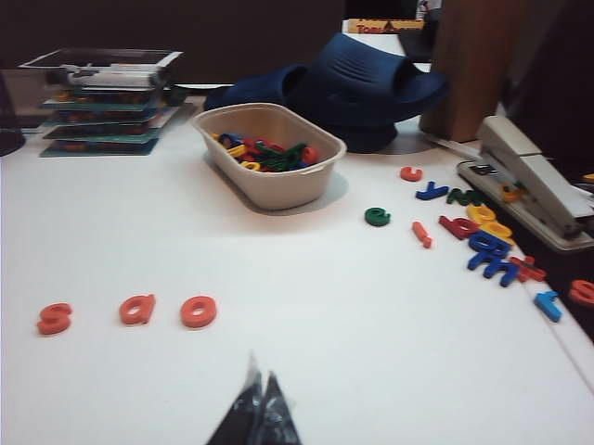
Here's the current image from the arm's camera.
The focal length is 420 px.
Q1. Give me the depth of the point at (385, 249). (in centimetres)
A1. 35.6 cm

Q2. Find which of the point at (97, 130) and the point at (207, 32) lies farther from the camera.
A2. the point at (207, 32)

Q3. What's the camera's distance to the point at (544, 385)? (in centimetres)
A3. 24.8 cm

Q4. Tell me the distance from the viewpoint to the point at (259, 273). (in centimetres)
A4. 32.9 cm

Q5. Depth reading at the point at (416, 209)? (in centimetres)
A5. 40.8 cm

Q6. How much distance separates the camera from the point at (580, 288)? (in centimetres)
A6. 30.2 cm

